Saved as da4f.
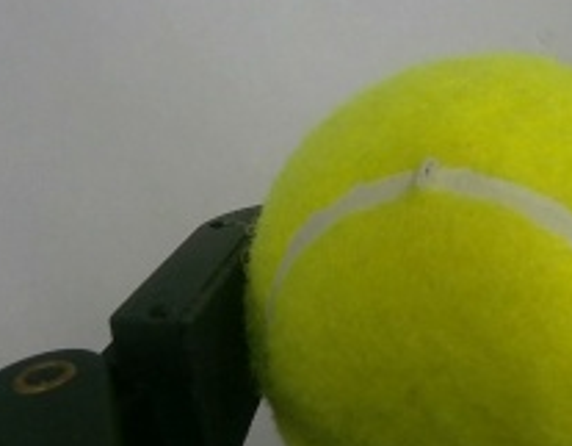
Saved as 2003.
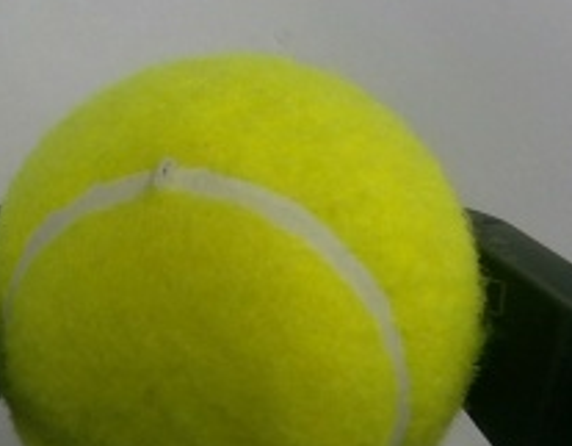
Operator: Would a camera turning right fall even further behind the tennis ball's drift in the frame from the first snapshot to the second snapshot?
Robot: yes
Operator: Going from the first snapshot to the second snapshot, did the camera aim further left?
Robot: no
